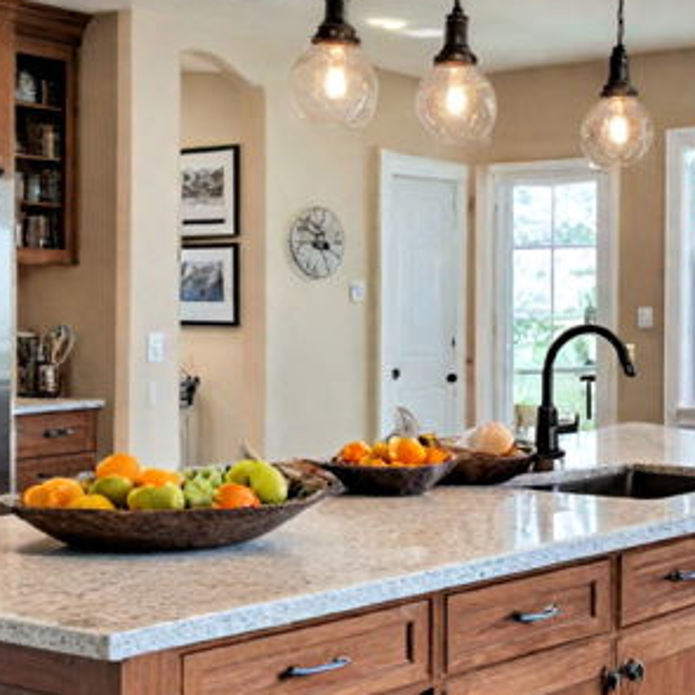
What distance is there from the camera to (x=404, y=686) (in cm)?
250

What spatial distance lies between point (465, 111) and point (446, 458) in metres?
0.80

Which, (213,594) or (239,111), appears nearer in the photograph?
(213,594)

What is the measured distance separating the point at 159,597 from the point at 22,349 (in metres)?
4.72

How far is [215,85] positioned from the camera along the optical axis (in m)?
8.41

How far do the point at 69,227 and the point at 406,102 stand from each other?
227 centimetres

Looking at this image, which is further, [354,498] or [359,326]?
[359,326]

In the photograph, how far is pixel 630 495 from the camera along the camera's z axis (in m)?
4.18

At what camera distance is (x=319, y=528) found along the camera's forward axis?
296 centimetres

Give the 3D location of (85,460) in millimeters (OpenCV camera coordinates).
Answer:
(-1060, 460, 6564)

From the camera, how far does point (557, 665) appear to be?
281 centimetres

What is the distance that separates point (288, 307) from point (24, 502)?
16.7ft

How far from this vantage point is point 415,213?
27.5 ft

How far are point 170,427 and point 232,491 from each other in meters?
4.16

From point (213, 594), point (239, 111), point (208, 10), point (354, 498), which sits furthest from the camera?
point (239, 111)

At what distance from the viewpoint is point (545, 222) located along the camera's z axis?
841cm

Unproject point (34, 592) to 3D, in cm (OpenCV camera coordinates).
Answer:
(-45, 35, 230)

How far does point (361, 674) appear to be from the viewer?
7.94 ft

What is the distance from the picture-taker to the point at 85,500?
2.64 meters

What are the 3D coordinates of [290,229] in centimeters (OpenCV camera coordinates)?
(-27, -55, 773)

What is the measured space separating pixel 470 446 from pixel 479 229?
4.95m

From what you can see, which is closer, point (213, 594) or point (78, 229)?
point (213, 594)

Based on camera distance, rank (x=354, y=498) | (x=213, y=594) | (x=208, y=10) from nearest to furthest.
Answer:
(x=213, y=594) < (x=354, y=498) < (x=208, y=10)
